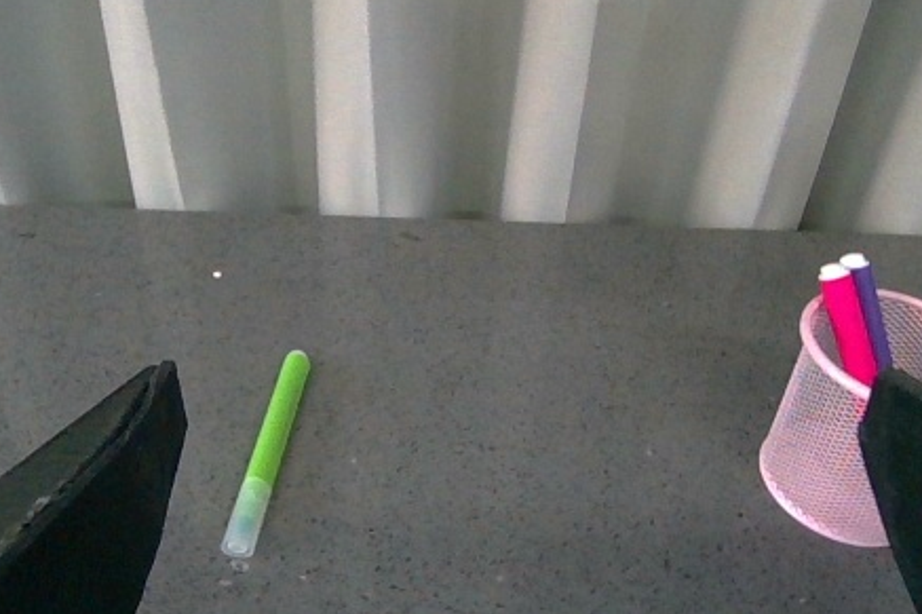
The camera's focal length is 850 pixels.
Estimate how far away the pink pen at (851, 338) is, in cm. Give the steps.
True size ≈ 5.7 cm
Edge pixels: (831, 265), (864, 383)
Apparent size = √((864 - 831)² + (383 - 265)²) = 123 px
Distance = focal length · true size / apparent size = 850 · 5.7 / 123 = 39.4 cm
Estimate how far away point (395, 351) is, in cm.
53.0
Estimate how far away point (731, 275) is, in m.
0.621
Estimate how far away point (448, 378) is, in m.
0.509
